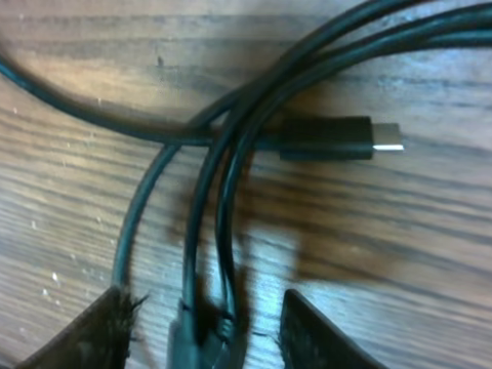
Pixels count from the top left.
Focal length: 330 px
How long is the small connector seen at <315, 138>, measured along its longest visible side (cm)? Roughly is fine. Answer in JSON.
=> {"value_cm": 3}
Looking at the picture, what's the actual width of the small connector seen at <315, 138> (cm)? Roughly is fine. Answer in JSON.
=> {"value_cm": 1}
